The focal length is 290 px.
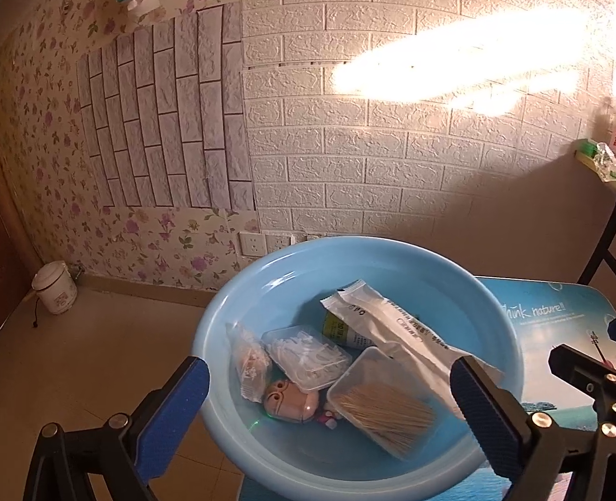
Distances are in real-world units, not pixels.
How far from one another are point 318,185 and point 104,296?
1225mm

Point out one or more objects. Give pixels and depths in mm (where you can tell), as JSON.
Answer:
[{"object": "light blue basin", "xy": [283, 267], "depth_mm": 287}, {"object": "long white sachet", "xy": [405, 328], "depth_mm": 235}, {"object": "brick-pattern wall", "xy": [377, 145], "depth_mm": 657}, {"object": "pink toy", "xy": [290, 403], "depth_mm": 221}, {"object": "white rice cooker", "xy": [54, 287]}, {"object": "small plastic bag", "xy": [248, 361], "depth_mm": 222}]

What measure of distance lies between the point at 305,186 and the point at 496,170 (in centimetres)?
51.4

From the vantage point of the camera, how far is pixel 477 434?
0.229ft

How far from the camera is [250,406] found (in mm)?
210

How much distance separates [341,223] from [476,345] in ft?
2.012

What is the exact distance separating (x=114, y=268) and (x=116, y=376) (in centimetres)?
50.6

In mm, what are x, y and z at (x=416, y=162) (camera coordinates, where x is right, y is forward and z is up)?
(266, 658, 223)

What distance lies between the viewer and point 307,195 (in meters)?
0.772

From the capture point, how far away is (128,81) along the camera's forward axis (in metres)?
0.630

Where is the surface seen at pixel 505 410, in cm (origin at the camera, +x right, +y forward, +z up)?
(5.8, 6.0, -4.6)

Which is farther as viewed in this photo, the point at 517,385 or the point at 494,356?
the point at 494,356

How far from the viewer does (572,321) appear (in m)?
0.288

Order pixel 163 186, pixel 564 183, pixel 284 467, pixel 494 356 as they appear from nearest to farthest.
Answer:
pixel 284 467
pixel 494 356
pixel 564 183
pixel 163 186

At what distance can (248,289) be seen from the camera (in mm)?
261

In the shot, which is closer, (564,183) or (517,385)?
(517,385)

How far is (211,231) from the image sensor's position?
90.3 centimetres

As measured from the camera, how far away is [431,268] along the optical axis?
273mm
